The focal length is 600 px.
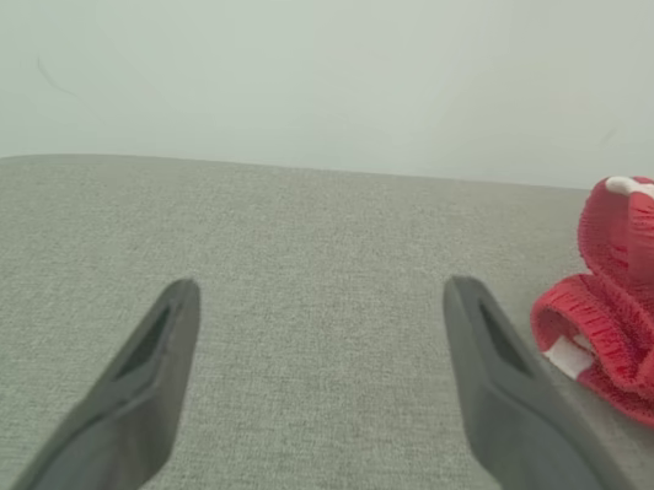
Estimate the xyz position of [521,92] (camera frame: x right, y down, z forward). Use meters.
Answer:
(0.199, -0.155, 0.621)

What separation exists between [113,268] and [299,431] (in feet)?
0.500

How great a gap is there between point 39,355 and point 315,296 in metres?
0.133

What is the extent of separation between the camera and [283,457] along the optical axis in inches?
8.86

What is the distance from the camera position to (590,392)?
0.853 ft

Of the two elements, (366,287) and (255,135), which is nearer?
(366,287)

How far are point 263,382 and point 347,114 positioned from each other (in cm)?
43.1

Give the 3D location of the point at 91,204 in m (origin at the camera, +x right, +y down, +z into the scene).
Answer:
(-0.158, -0.027, 0.400)

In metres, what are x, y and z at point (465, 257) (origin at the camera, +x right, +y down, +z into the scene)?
(0.081, 0.007, 0.351)

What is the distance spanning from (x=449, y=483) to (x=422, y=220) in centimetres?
20.4

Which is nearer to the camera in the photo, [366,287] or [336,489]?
[336,489]

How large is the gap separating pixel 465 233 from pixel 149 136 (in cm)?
40.3

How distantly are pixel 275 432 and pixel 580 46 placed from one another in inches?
20.81

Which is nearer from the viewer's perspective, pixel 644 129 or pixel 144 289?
pixel 144 289

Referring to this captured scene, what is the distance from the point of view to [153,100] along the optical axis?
63.1cm

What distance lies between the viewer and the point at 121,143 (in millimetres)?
650

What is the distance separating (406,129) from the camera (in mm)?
642

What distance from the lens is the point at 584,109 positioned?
62.8 centimetres

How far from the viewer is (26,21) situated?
596mm

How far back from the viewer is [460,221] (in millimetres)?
396

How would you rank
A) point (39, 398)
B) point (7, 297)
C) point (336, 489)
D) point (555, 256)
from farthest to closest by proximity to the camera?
point (555, 256)
point (7, 297)
point (39, 398)
point (336, 489)

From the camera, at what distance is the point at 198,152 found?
2.150ft

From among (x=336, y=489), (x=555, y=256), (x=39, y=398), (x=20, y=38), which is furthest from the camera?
(x=20, y=38)
